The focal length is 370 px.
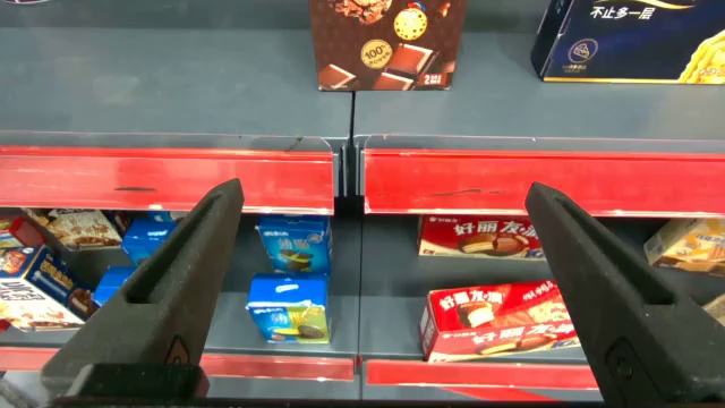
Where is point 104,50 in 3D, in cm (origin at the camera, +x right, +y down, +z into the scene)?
(-20.5, -12.3, 29.6)

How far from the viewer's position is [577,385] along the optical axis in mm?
520

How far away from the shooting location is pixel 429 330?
0.483 metres

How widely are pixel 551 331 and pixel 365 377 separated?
0.262 metres

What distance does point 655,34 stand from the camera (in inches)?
9.09

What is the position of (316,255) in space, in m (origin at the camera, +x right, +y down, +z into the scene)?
(-0.061, 0.074, 0.524)

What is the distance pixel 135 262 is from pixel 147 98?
332 millimetres

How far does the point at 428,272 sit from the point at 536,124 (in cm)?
39.0

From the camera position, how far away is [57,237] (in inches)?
19.98

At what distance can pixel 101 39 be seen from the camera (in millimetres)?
309

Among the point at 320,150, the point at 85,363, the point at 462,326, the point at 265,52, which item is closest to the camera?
the point at 85,363

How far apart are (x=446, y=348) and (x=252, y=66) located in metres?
0.401

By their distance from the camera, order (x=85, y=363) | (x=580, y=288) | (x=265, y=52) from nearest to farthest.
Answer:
(x=85, y=363), (x=580, y=288), (x=265, y=52)

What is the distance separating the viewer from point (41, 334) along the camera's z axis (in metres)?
0.551

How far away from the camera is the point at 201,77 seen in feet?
0.882

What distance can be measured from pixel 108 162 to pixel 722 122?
380 mm

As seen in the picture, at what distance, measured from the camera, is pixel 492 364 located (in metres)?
0.515

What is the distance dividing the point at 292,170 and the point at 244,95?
2.82 inches

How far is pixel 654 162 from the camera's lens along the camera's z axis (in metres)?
0.214

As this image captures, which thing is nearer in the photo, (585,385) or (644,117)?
(644,117)

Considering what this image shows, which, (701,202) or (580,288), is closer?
(580,288)

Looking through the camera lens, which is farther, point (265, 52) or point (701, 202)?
point (265, 52)

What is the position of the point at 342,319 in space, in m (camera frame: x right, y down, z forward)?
(-0.026, 0.177, 0.565)
